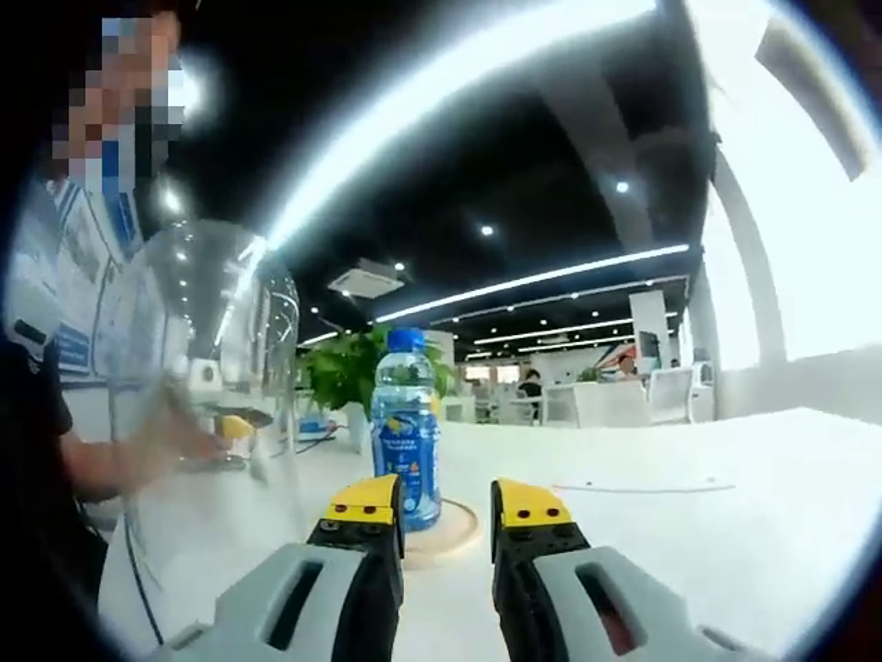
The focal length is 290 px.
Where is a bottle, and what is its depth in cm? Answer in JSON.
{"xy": [405, 400], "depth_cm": 26.4}
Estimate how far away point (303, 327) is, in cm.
528.5
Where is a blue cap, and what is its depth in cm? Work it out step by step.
Pixel: (403, 338)
Edge pixels: (387, 339), (425, 339)
Size in pixels = 425 - 387 = 38 px
Actual size: about 3.7 cm
Depth = focal length * actual size / size in pixels = 290 * 3.7 / 38 = 28.2 cm
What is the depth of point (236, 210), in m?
2.405
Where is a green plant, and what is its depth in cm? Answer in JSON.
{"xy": [341, 366], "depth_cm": 54.5}
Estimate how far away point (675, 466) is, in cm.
36.7
